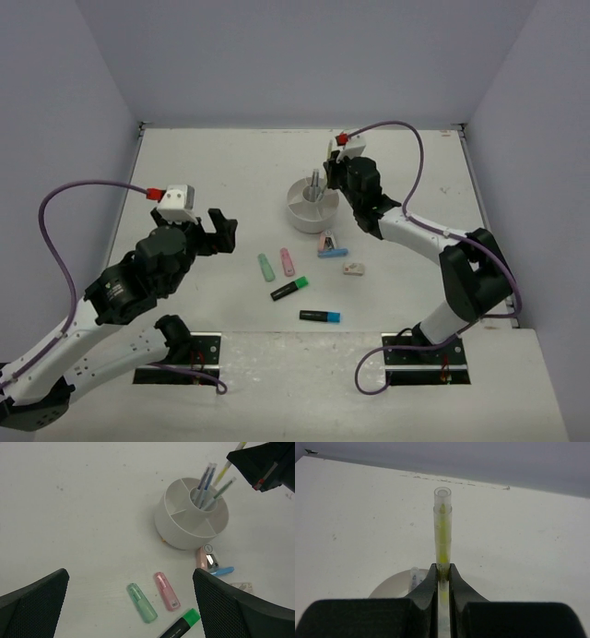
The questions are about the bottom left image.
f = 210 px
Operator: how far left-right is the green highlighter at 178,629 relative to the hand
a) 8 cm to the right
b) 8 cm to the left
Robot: a) 8 cm to the right
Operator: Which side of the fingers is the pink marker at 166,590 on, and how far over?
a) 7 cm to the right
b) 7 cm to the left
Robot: a) 7 cm to the right
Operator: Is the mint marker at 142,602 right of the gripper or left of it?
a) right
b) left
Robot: a) right
